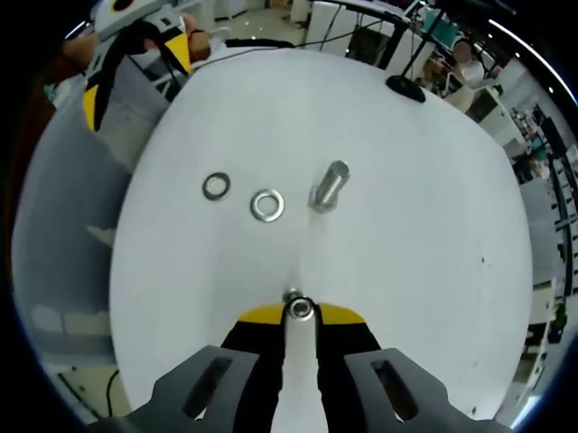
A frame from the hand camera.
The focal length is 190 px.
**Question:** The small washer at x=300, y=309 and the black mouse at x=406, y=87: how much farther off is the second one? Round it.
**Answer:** ~0.17 m.

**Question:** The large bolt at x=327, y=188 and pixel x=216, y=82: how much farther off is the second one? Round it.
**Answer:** ~0.09 m.

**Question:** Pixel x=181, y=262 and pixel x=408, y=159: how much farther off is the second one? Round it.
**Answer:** ~0.08 m.

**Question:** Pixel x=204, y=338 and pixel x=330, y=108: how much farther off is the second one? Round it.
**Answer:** ~0.11 m.

